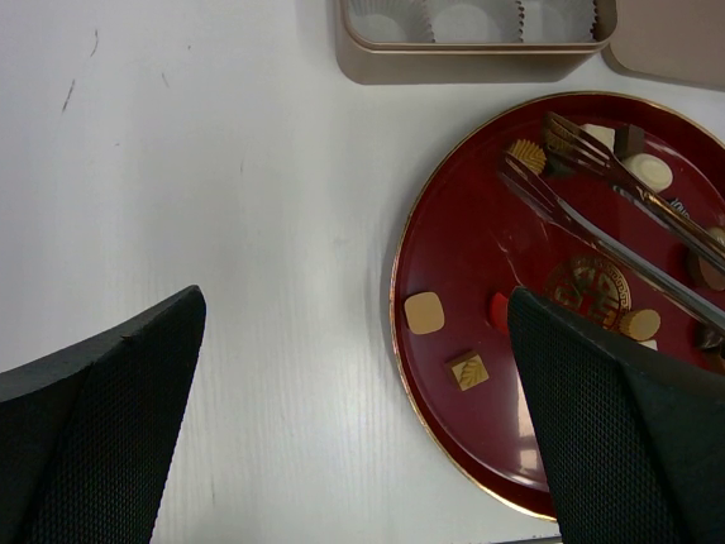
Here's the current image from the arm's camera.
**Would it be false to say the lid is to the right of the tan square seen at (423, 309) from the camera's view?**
No.

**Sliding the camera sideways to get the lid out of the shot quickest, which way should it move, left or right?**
Left.

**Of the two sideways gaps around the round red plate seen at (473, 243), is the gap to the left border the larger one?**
Yes.

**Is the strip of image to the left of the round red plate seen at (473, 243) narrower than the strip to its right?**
No.

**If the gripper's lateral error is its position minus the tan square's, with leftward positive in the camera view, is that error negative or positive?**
Positive.

